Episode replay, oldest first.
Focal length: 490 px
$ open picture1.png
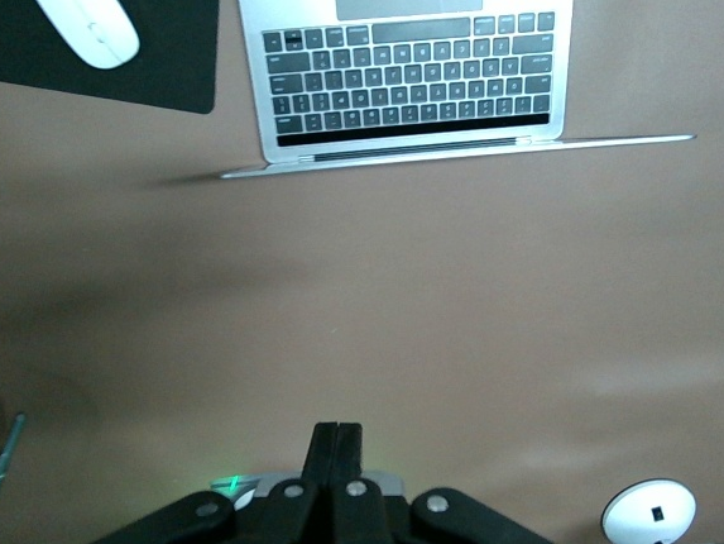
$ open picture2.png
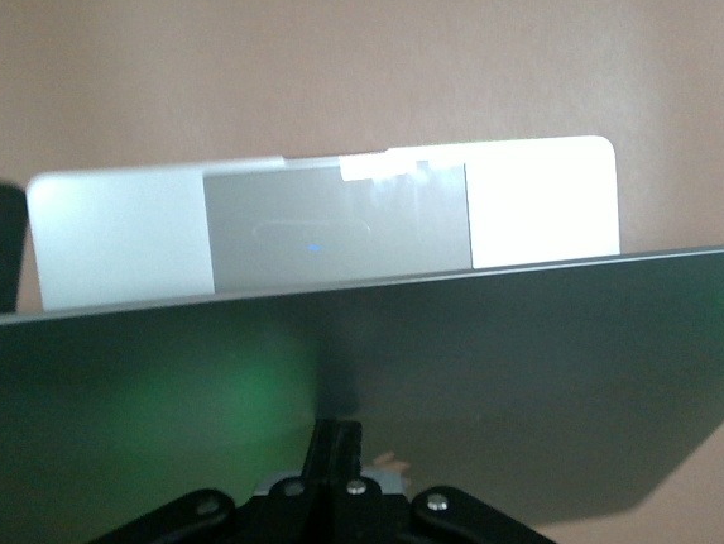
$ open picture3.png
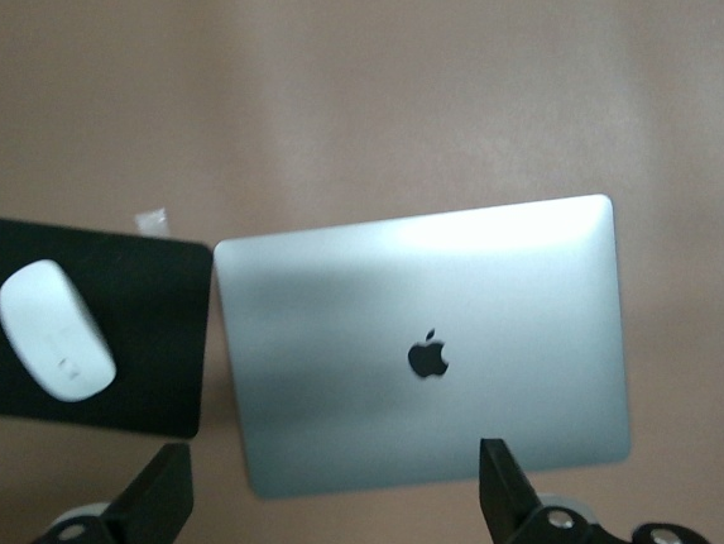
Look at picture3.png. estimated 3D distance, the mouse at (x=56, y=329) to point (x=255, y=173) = 19.2 cm.
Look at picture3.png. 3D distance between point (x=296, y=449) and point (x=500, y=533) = 29.4 cm.
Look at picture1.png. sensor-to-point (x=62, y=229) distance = 50.5 cm.
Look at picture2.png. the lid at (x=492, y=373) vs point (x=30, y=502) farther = Point (x=30, y=502).
